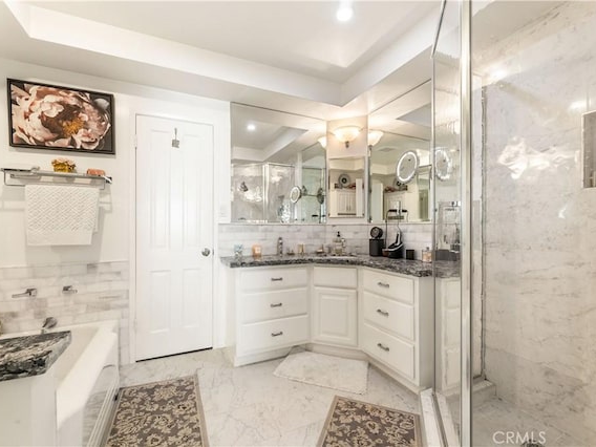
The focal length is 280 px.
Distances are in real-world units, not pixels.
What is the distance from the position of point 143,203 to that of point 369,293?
6.88ft

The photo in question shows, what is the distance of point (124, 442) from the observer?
4.87ft

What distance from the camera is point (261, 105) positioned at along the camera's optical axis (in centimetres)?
285

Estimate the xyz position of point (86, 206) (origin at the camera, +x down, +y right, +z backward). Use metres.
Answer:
(-0.13, -1.55, -1.99)

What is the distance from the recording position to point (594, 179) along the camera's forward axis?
5.01 ft

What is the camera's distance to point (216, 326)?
2685 millimetres

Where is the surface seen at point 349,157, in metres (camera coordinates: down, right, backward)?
(-0.73, 0.57, -3.12)

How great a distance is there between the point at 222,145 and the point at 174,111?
51 centimetres

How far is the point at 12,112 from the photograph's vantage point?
6.38 ft

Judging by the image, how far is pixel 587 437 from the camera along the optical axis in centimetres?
151

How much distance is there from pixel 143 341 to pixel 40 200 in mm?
1364

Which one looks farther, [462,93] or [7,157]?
[7,157]

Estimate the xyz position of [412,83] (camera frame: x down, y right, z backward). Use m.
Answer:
(-1.19, 0.97, -2.42)

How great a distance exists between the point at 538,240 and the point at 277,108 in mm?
2433

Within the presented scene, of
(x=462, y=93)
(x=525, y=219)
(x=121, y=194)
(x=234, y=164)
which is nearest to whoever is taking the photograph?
(x=462, y=93)

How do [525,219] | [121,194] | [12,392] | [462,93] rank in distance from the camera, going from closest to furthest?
[12,392] → [462,93] → [525,219] → [121,194]

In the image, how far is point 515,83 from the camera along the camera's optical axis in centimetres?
186

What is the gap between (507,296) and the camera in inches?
74.9

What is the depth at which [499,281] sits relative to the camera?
1.94m

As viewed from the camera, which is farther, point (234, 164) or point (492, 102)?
point (234, 164)

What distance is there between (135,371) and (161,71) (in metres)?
2.42

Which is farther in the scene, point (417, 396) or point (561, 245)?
point (417, 396)

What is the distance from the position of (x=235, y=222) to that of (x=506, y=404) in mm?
2440
